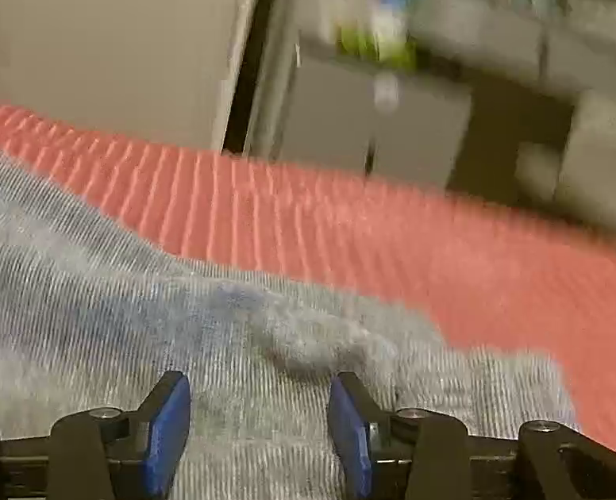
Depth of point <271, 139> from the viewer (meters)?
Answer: 1.465 meters from the camera.
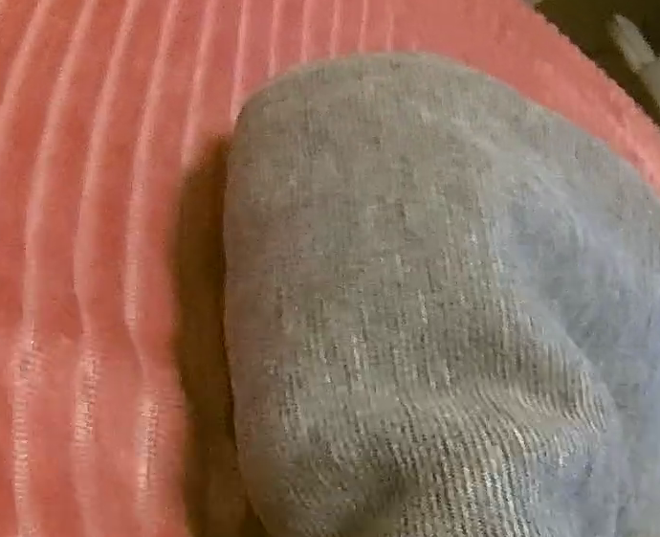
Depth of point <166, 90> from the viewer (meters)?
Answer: 0.172 meters from the camera.
